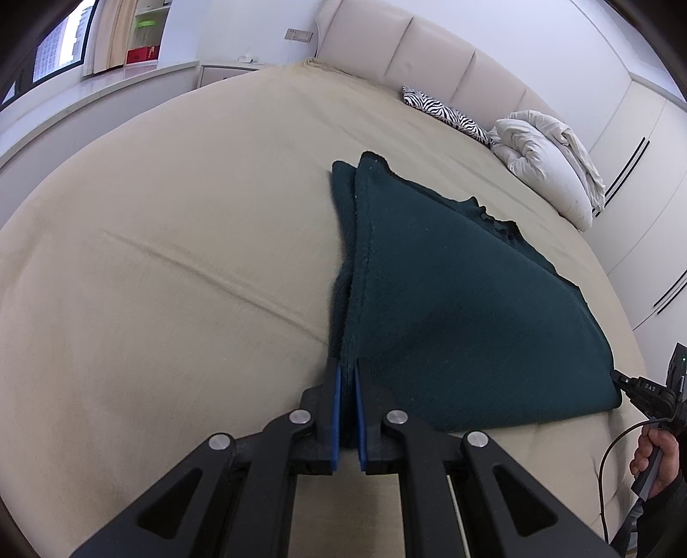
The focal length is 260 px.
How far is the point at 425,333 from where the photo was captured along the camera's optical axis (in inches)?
6.28

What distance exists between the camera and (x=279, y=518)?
4.2cm

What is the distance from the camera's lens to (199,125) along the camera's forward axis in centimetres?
23.4

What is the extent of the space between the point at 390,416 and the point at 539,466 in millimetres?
204

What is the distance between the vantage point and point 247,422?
0.095 meters

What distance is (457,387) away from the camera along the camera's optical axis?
0.149 m

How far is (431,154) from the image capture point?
475 millimetres

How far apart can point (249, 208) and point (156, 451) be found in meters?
0.160

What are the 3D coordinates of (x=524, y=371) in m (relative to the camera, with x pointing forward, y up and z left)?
(0.180, -0.062, -0.154)

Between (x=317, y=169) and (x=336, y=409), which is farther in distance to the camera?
(x=317, y=169)

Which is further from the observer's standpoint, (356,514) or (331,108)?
(331,108)

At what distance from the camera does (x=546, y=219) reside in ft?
2.116

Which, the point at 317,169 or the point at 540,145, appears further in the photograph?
the point at 540,145

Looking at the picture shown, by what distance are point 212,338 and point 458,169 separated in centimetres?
58.5

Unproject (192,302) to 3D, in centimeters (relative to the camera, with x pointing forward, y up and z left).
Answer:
(11.6, -0.2, 7.5)

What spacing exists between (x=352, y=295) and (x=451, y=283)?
86 mm

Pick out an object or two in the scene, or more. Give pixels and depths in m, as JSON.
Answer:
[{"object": "teal garment", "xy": [463, 301], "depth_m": 0.185}, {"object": "zebra-print pillow", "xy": [446, 114], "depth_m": 1.088}, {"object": "bed", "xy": [171, 258], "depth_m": 0.125}, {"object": "rumpled white duvet", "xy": [549, 168], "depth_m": 0.784}]

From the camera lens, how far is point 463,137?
3.177 feet
